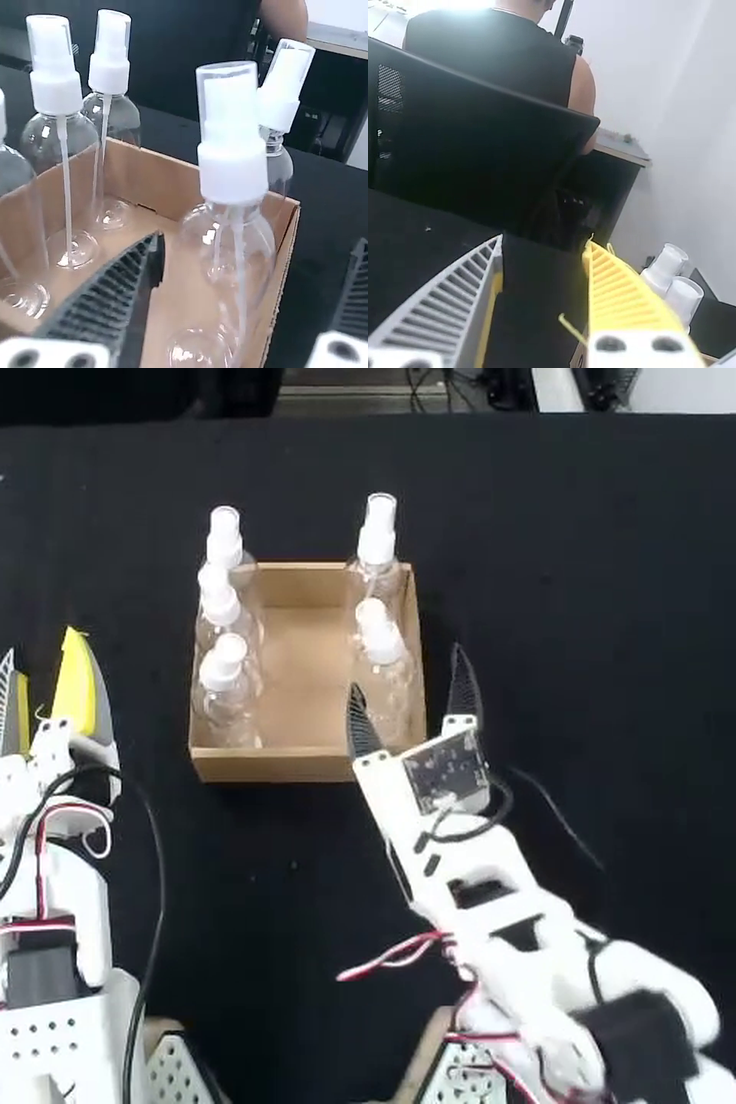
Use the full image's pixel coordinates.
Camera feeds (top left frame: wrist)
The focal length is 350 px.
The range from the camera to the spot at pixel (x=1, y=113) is 12.7 cm.
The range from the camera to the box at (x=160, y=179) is 25.2 cm.
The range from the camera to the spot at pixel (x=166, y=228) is 25.4 cm.
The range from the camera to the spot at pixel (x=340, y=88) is 133.2 cm.
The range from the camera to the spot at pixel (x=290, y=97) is 16.5 cm.
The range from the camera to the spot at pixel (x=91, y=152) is 19.6 cm.
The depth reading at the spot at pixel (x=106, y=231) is 24.5 cm.
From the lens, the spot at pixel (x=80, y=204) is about 21.9 cm away.
